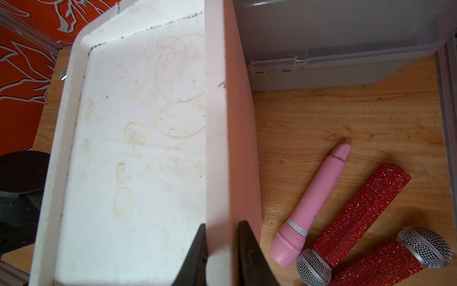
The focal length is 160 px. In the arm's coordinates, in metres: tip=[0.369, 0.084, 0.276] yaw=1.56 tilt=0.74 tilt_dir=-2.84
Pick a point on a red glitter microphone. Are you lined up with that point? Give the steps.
Red glitter microphone: at (414, 246)
Spot straight below the gripper: (226, 231)
Error right in the image ≈ 0.225 m
Error up in the image ≈ -0.061 m
Image right, in the arm's axes = (cos(yaw), sin(yaw)) = (cos(1.56), sin(1.56)) = (0.011, 1.000)
Image up, in the arm's axes = (-sin(yaw), cos(yaw)) = (-1.000, 0.011)
Move = error right × image right + error up × image up = 0.225 × (0.011, 1.000) + (-0.061) × (-1.000, 0.011) = (0.063, 0.224) m
Target = tip + move = (0.369, 0.084) + (0.063, 0.224) = (0.432, 0.308) m
Distance to move = √(0.063² + 0.224²) = 0.233 m
Lined up (within 0.02 m)? 0.233 ≥ 0.02, so no
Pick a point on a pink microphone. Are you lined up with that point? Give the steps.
Pink microphone: at (288, 244)
Spot straight below the gripper: (226, 231)
Error right in the image ≈ 0.049 m
Error up in the image ≈ -0.073 m
Image right, in the arm's axes = (cos(yaw), sin(yaw)) = (cos(1.56), sin(1.56)) = (0.011, 1.000)
Image up, in the arm's axes = (-sin(yaw), cos(yaw)) = (-1.000, 0.011)
Move = error right × image right + error up × image up = 0.049 × (0.011, 1.000) + (-0.073) × (-1.000, 0.011) = (0.074, 0.048) m
Target = tip + move = (0.369, 0.084) + (0.074, 0.048) = (0.443, 0.132) m
Distance to move = √(0.074² + 0.048²) = 0.088 m
Lined up (within 0.02 m)? 0.088 ≥ 0.02, so no
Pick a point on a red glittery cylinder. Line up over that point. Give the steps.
Red glittery cylinder: at (338, 238)
Spot straight below the gripper: (226, 231)
Error right in the image ≈ 0.129 m
Error up in the image ≈ -0.060 m
Image right, in the arm's axes = (cos(yaw), sin(yaw)) = (cos(1.56), sin(1.56)) = (0.011, 1.000)
Image up, in the arm's axes = (-sin(yaw), cos(yaw)) = (-1.000, 0.011)
Move = error right × image right + error up × image up = 0.129 × (0.011, 1.000) + (-0.060) × (-1.000, 0.011) = (0.061, 0.128) m
Target = tip + move = (0.369, 0.084) + (0.061, 0.128) = (0.430, 0.212) m
Distance to move = √(0.061² + 0.128²) = 0.142 m
Lined up before moving (within 0.02 m)? 0.142 ≥ 0.02, so no
